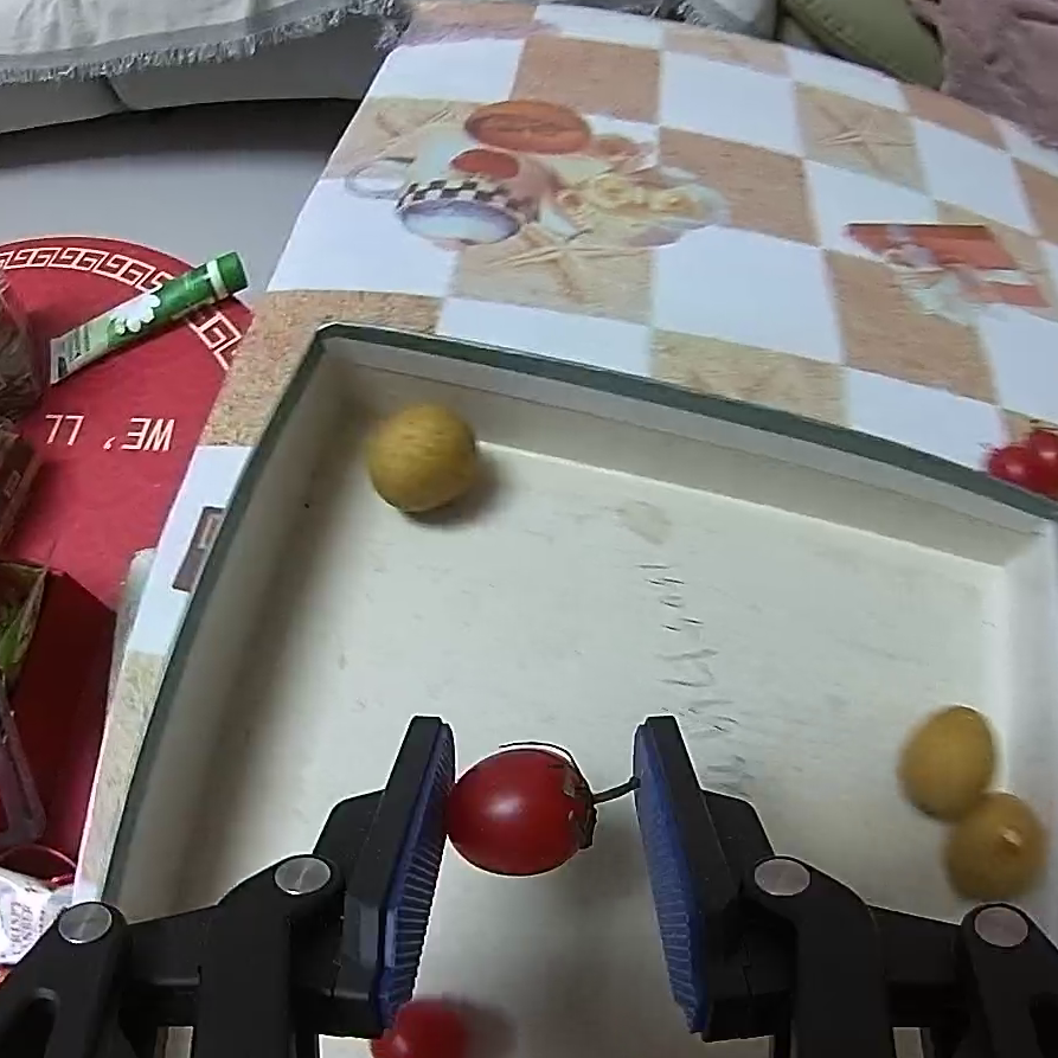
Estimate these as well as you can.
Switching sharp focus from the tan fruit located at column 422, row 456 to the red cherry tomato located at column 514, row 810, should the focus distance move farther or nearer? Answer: Nearer.
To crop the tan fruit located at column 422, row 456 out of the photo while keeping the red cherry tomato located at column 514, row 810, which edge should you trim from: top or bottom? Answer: Top.
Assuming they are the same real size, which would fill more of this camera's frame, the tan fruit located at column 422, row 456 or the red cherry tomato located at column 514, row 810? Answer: The red cherry tomato.
